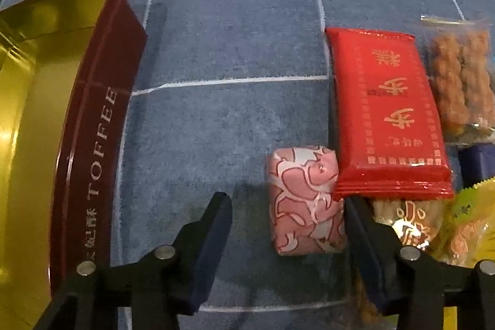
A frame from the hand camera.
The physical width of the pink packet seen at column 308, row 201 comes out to 0.030 m.
